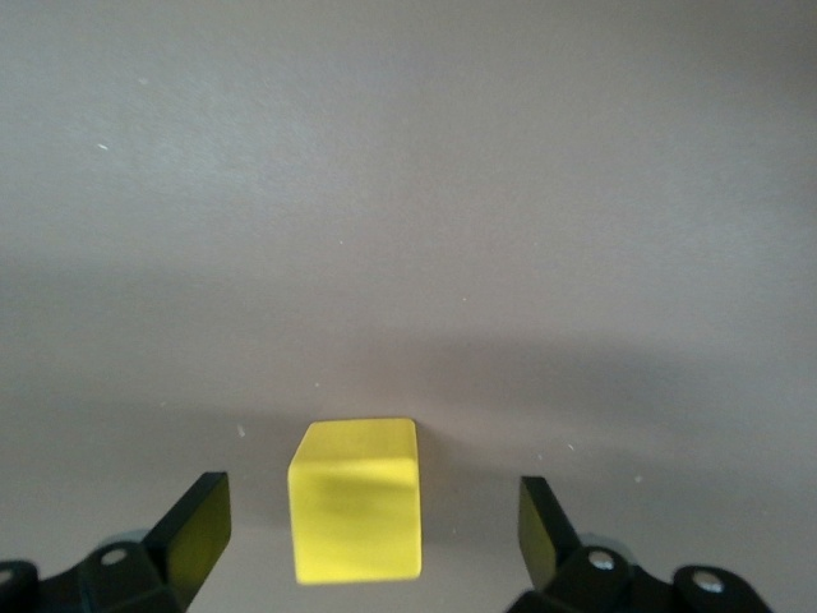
### Please work out how wide the small yellow block is. (in centimeters) Digits only.
4.9

